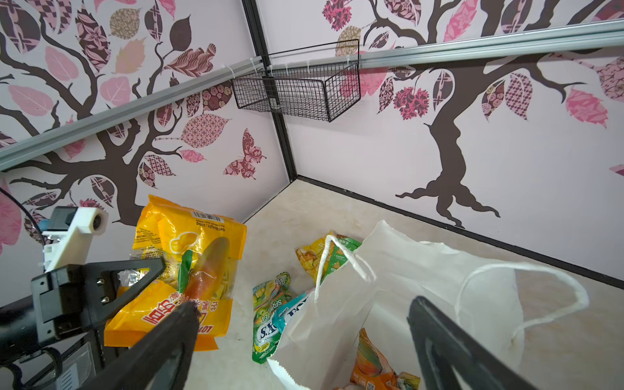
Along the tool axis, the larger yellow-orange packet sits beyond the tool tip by 168mm.
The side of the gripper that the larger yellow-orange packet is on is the left.
